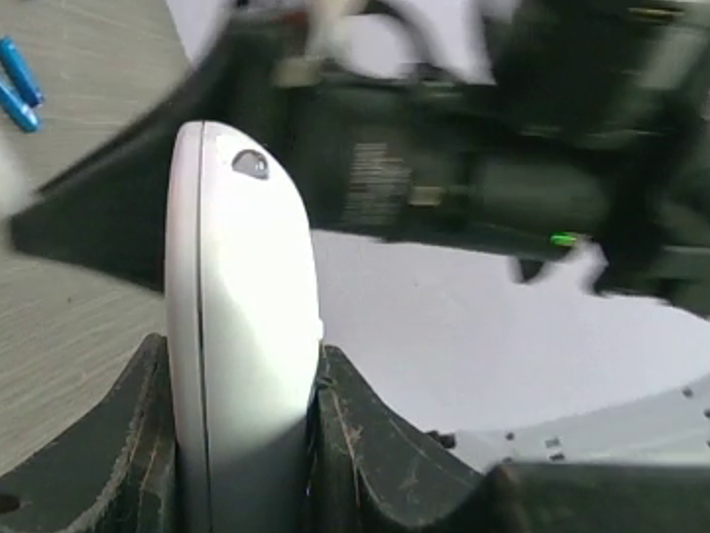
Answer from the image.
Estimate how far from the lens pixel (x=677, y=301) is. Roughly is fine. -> Around 291 mm
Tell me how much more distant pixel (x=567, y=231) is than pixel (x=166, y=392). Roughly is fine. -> Around 169 mm
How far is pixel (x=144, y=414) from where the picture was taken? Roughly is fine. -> Around 103 mm
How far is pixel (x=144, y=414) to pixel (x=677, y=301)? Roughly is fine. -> Around 237 mm
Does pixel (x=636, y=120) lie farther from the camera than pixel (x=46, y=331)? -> Nope
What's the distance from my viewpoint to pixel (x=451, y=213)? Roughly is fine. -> Around 270 mm
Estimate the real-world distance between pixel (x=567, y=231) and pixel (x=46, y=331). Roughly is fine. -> Around 258 mm
